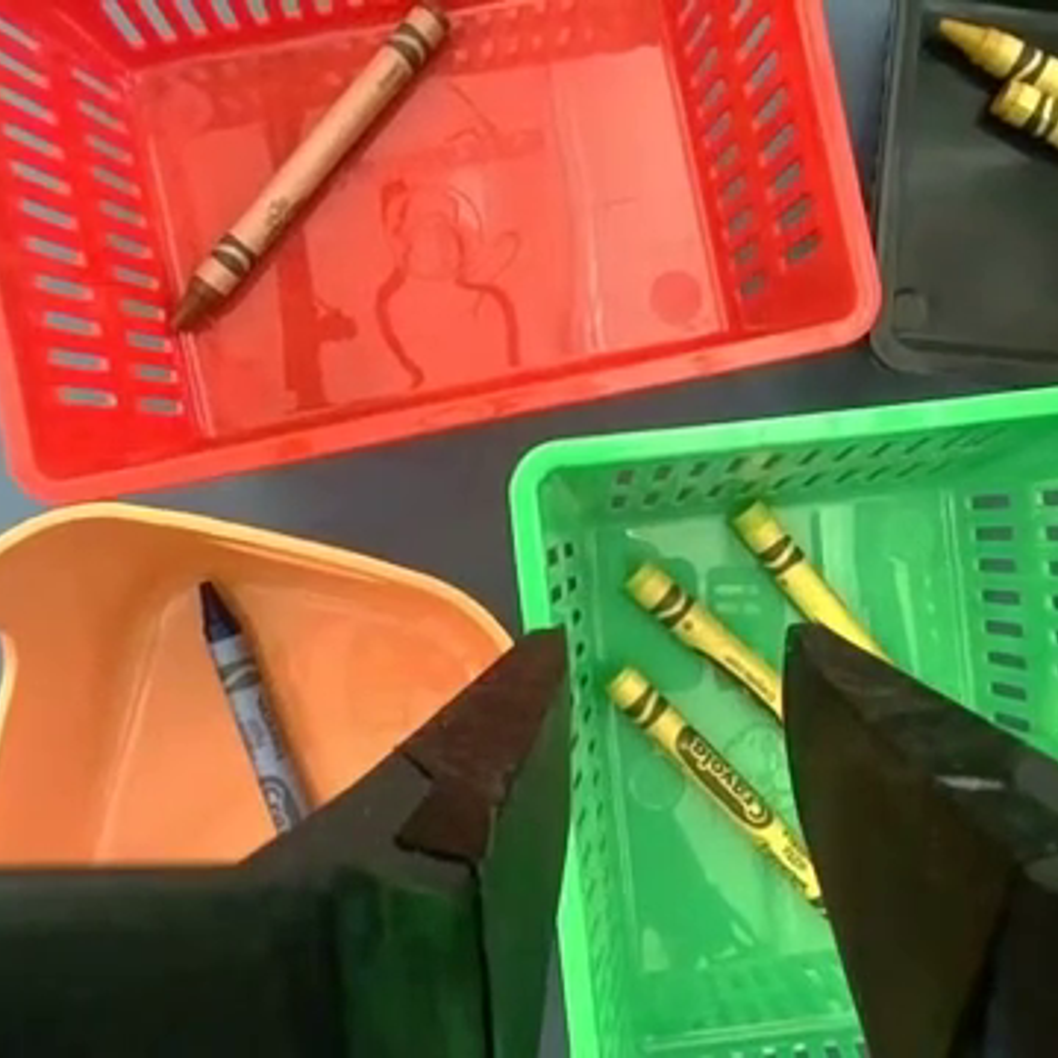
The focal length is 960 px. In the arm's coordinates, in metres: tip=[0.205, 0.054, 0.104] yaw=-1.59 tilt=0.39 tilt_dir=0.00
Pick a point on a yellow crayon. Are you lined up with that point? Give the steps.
Yellow crayon: at (1030, 107)
Spot straight below the gripper: (633, 619)
Gap right in the image ≈ 0.089 m
Gap up in the image ≈ 0.115 m
Image right, in the arm's axes = (cos(yaw), sin(yaw)) = (cos(-1.59), sin(-1.59)) = (-0.019, -1.000)
Image up, in the arm's axes = (-sin(yaw), cos(yaw)) = (1.000, -0.019)
Move = gap right × image right + gap up × image up = 0.089 × (-0.019, -1.000) + 0.115 × (1.000, -0.019) = (0.113, -0.091) m
New position = tip + move = (0.205, 0.054) + (0.113, -0.091) = (0.318, -0.037) m
Distance to move = √(0.113² + (-0.091)²) = 0.145 m
Lined up (within 0.02 m)? 0.145 ≥ 0.02, so no
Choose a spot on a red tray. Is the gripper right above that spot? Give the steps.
Red tray: at (583, 233)
Spot straight below the gripper: (633, 619)
Gap right in the image ≈ -0.011 m
Gap up in the image ≈ 0.087 m
Image right, in the arm's axes = (cos(yaw), sin(yaw)) = (cos(-1.59), sin(-1.59)) = (-0.019, -1.000)
Image up, in the arm's axes = (-sin(yaw), cos(yaw)) = (1.000, -0.019)
Move = gap right × image right + gap up × image up = -0.011 × (-0.019, -1.000) + 0.087 × (1.000, -0.019) = (0.087, 0.009) m
New position = tip + move = (0.205, 0.054) + (0.087, 0.009) = (0.292, 0.063) m
Distance to move = √(0.087² + 0.009²) = 0.087 m
Lined up (within 0.02 m)? 0.087 ≥ 0.02, so no
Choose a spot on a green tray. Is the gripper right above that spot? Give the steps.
Green tray: at (962, 504)
Spot straight below the gripper: (633, 619)
Gap right in the image ≈ 0.076 m
Gap up in the image ≈ 0.025 m
Image right, in the arm's axes = (cos(yaw), sin(yaw)) = (cos(-1.59), sin(-1.59)) = (-0.019, -1.000)
Image up, in the arm's axes = (-sin(yaw), cos(yaw)) = (1.000, -0.019)
Move = gap right × image right + gap up × image up = 0.076 × (-0.019, -1.000) + 0.025 × (1.000, -0.019) = (0.024, -0.076) m
New position = tip + move = (0.205, 0.054) + (0.024, -0.076) = (0.229, -0.022) m
Distance to move = √(0.024² + (-0.076)²) = 0.080 m
Lined up (within 0.02 m)? 0.080 ≥ 0.02, so no
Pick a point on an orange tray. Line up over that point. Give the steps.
Orange tray: at (113, 783)
Spot straight below the gripper: (633, 619)
Gap right in the image ≈ -0.115 m
Gap up in the image ≈ -0.036 m
Image right, in the arm's axes = (cos(yaw), sin(yaw)) = (cos(-1.59), sin(-1.59)) = (-0.019, -1.000)
Image up, in the arm's axes = (-sin(yaw), cos(yaw)) = (1.000, -0.019)
Move = gap right × image right + gap up × image up = -0.115 × (-0.019, -1.000) + (-0.036) × (1.000, -0.019) = (-0.034, 0.116) m
New position = tip + move = (0.205, 0.054) + (-0.034, 0.116) = (0.171, 0.170) m
Distance to move = √((-0.034)² + 0.116²) = 0.121 m
Lined up before moving (within 0.02 m)? 0.121 ≥ 0.02, so no
